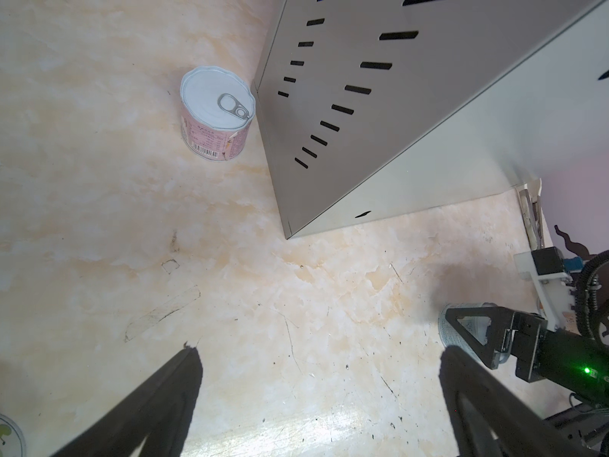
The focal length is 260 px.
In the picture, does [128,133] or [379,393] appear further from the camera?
[379,393]

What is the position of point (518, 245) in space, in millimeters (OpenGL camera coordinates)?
(468, -34, -534)

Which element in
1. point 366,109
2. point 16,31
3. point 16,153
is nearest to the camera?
point 366,109

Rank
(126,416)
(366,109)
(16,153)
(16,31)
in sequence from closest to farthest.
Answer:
(126,416) < (366,109) < (16,153) < (16,31)

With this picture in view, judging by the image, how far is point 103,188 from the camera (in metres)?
0.26

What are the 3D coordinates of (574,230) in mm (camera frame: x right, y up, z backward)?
(695, -5, -617)

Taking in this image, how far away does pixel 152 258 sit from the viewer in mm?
265

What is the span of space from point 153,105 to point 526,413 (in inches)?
14.76

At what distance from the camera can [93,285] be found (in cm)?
24.2

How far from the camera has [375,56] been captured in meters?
0.15

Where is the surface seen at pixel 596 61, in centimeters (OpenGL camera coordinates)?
(12.9, 6.9, -10.2)

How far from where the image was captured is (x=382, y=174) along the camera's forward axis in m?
0.17

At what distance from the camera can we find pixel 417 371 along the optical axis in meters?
0.35

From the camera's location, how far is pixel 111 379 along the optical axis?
0.23m

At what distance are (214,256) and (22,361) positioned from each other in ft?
0.51

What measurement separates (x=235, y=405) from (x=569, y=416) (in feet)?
1.97

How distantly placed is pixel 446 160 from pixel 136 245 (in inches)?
11.40

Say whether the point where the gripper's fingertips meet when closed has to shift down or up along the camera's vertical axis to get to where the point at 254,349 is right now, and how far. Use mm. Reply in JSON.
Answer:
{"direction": "down", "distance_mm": 72}

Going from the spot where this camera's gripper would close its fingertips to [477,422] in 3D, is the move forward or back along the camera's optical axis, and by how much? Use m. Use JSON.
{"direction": "back", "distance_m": 0.017}

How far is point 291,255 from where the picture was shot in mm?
322

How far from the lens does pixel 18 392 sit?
211 mm

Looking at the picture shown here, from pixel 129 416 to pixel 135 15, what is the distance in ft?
1.38

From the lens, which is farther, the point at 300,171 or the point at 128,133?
the point at 128,133

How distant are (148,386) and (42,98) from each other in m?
0.32

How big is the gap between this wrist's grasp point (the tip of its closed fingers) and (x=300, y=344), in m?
0.22

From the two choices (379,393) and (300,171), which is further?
(379,393)

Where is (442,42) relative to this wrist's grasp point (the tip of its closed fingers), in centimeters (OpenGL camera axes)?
(6.1, 12.9, -1.8)
